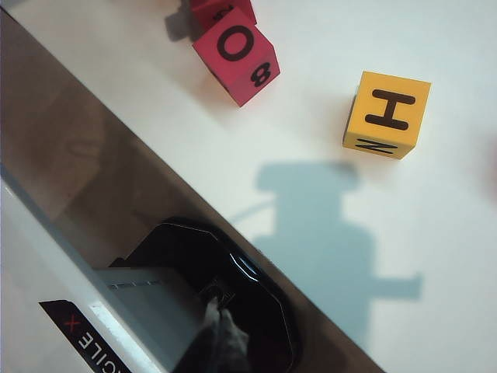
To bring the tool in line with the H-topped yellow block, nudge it right.
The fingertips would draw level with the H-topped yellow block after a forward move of 7.3 inches.
